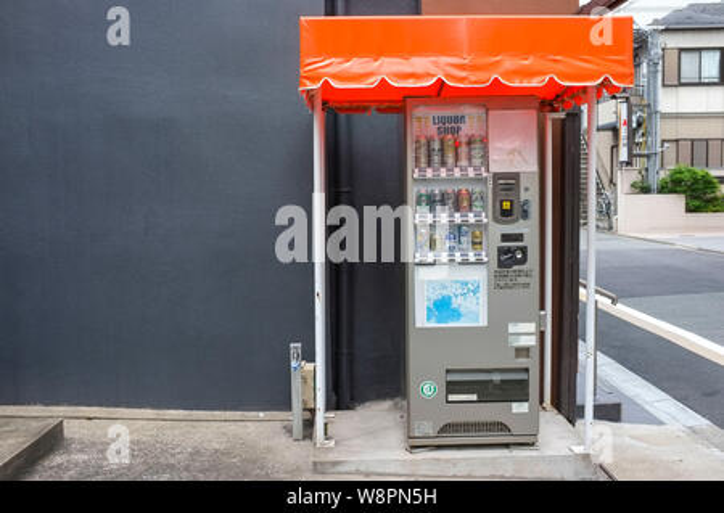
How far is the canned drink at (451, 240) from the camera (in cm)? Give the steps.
Opposite edges: (451, 225), (451, 252)
Real span ≈ 19.6 cm
Span in the image = 252 - 225 = 27 px
Focal length ≈ 690 px
Distance = focal length · real span / span in the image = 690 · 19.6 / 27 = 500.9 cm
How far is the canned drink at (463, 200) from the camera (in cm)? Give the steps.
Opposite edges: (463, 188), (464, 212)
Real span ≈ 17.2 cm
Span in the image = √((464 - 463)² + (212 - 188)²) = 24 px
Distance = focal length · real span / span in the image = 690 · 17.2 / 24 = 494.5 cm
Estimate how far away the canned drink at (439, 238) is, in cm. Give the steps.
Opposite edges: (439, 224), (439, 251)
Real span ≈ 19.6 cm
Span in the image = 251 - 224 = 27 px
Distance = focal length · real span / span in the image = 690 · 19.6 / 27 = 500.9 cm
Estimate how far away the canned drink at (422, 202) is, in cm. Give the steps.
Opposite edges: (422, 188), (422, 214)
Real span ≈ 18.3 cm
Span in the image = 214 - 188 = 26 px
Distance = focal length · real span / span in the image = 690 · 18.3 / 26 = 485.7 cm
